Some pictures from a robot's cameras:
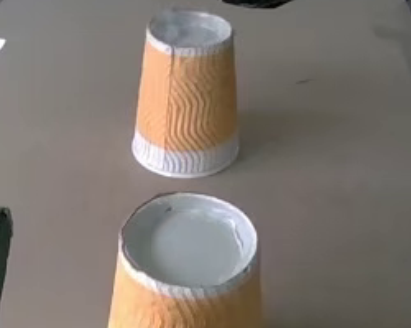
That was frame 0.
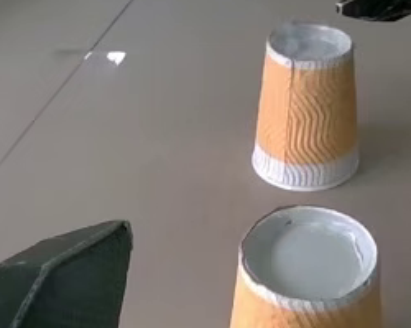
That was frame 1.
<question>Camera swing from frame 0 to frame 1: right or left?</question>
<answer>Left.</answer>
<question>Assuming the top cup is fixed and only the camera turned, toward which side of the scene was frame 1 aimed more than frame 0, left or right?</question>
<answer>Left.</answer>
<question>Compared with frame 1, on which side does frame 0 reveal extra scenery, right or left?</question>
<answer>Right.</answer>
